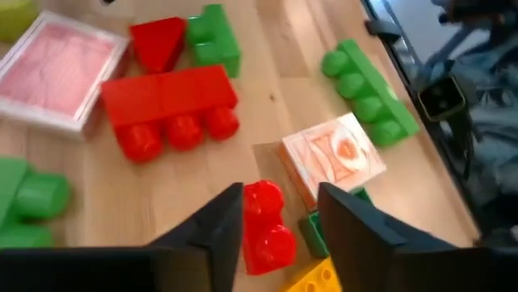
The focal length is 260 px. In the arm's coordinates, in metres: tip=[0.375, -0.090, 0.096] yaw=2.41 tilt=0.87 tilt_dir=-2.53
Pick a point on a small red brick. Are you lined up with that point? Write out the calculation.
Small red brick: at (264, 225)
Spot straight below the gripper: (247, 230)
Gap right in the picture ≈ 0.012 m
Gap up in the picture ≈ 0.004 m
Picture right, in the arm's axes = (cos(yaw), sin(yaw)) = (cos(2.41), sin(2.41)) = (-0.744, 0.668)
Picture up, in the arm's axes = (-sin(yaw), cos(yaw)) = (-0.668, -0.744)
Move = gap right * picture right + gap up * picture up = 0.012 * (-0.744, 0.668) + 0.004 * (-0.668, -0.744) = (-0.012, 0.005) m
Target = tip + move = (0.375, -0.090) + (-0.012, 0.005) = (0.363, -0.085) m
Distance to move = sqrt((-0.012)^2 + 0.005^2) = 0.013 m
Lined up (within 0.02 m)? 0.013 < 0.02, so yes
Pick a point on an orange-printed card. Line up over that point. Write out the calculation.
Orange-printed card: at (343, 156)
Spot straight below the gripper: (247, 230)
Gap right in the picture ≈ 0.093 m
Gap up in the picture ≈ 0.076 m
Picture right, in the arm's axes = (cos(yaw), sin(yaw)) = (cos(2.41), sin(2.41)) = (-0.744, 0.668)
Picture up, in the arm's axes = (-sin(yaw), cos(yaw)) = (-0.668, -0.744)
Move = gap right * picture right + gap up * picture up = 0.093 * (-0.744, 0.668) + 0.076 * (-0.668, -0.744) = (-0.120, 0.006) m
Target = tip + move = (0.375, -0.090) + (-0.120, 0.006) = (0.255, -0.084) m
Distance to move = sqrt((-0.120)^2 + 0.006^2) = 0.120 m
Already lined up (within 0.02 m)? 0.120 >= 0.02, so no
